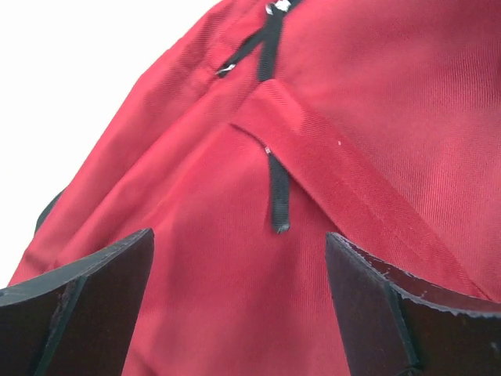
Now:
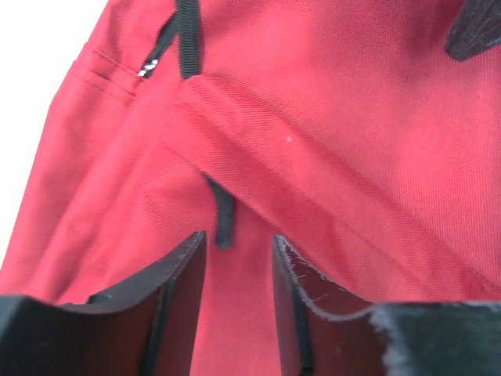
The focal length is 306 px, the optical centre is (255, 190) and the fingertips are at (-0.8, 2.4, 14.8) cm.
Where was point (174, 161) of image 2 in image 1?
[238, 144]
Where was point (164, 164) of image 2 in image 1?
[229, 146]
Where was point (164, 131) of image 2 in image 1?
[235, 118]
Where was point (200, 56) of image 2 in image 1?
[272, 66]
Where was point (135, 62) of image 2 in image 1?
[215, 62]
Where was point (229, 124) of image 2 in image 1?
[294, 121]
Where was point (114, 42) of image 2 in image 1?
[202, 43]
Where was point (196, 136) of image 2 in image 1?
[266, 125]
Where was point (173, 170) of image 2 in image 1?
[236, 151]
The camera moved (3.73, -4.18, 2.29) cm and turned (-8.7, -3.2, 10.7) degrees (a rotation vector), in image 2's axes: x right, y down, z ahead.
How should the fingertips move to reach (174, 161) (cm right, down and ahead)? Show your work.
In image 1: (238, 144)
Lens distortion: small
Without the rotation = (238, 144) rotated by (8.7, 3.2, -10.7) degrees = (242, 98)
Parallax in x = 242 - 174 = 68 px
Pixels from centre = 242 - 255 = -13 px
Depth = (focal length * move right - pixels from centre * move ahead) / parallax = (306 * 3.73 - (-13) * 2.29) / 68 = (1141.38 - (-29.77)) / 68 = 1171.15 / 68 = 17.2 cm
Right of the camera = (x - centre x) * depth / focal length = (174 - 255) * 17.2 / 306 = -4.6 cm
Down from the camera = (y - centre y) * depth / focal length = (161 - 190) * 17.2 / 306 = -1.6 cm
From the fingertips = (right, down, depth) - fingertips = (-4.6, -1.6, 17.2) - (-0.8, 2.4, 14.8) = (-3.8, -4.0, 2.4) cm
Between the fingers? no
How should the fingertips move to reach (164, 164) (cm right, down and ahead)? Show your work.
In image 1: (229, 146)
Lens distortion: small
Without the rotation = (229, 146) rotated by (8.7, 3.2, -10.7) degrees = (233, 102)
Parallax in x = 233 - 164 = 69 px
Pixels from centre = 233 - 255 = -22 px
Depth = (focal length * move right - pixels from centre * move ahead) / parallax = (306 * 3.73 - (-22) * 2.29) / 69 = (1141.38 - (-50.38)) / 69 = 1191.76 / 69 = 17.3 cm
Right of the camera = (x - centre x) * depth / focal length = (164 - 255) * 17.3 / 306 = -5.1 cm
Down from the camera = (y - centre y) * depth / focal length = (164 - 190) * 17.3 / 306 = -1.5 cm
From the fingertips = (right, down, depth) - fingertips = (-5.1, -1.5, 17.3) - (-0.8, 2.4, 14.8) = (-4.3, -3.9, 2.5) cm
Between the fingers? no
